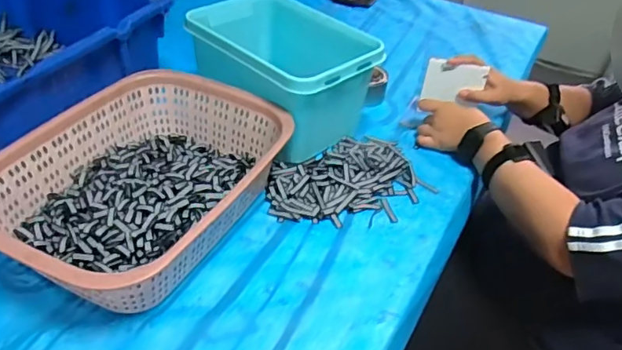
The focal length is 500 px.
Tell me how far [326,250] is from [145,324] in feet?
0.791

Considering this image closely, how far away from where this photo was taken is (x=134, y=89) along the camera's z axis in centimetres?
74.5

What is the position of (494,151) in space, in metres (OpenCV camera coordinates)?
(0.272, -0.032, 0.762)

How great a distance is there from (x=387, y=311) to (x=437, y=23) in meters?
0.848

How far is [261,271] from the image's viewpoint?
610 mm

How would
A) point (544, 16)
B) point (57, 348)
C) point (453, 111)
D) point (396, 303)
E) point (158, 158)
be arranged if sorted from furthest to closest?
point (544, 16)
point (453, 111)
point (158, 158)
point (396, 303)
point (57, 348)

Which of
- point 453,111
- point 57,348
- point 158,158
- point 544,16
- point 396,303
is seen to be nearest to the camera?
point 57,348

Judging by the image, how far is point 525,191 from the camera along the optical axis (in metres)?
0.705

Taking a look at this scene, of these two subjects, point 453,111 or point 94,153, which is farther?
point 453,111

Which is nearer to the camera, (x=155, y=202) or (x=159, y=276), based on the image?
(x=159, y=276)

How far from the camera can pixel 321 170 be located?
753 mm

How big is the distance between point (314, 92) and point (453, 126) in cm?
24.5

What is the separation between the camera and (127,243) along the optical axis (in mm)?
555

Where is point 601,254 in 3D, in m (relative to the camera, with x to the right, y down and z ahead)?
(0.361, 0.101, 0.628)

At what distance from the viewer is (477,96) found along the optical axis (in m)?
0.863

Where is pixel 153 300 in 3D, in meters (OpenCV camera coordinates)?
(-0.172, 0.137, 0.531)

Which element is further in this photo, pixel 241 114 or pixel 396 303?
pixel 241 114

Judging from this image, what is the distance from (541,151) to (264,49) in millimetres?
487

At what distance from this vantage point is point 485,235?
817 millimetres

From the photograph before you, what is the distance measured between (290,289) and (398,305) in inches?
5.15

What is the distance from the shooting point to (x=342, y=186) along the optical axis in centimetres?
72.7

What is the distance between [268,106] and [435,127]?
28.6cm

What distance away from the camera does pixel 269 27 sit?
90.6 centimetres
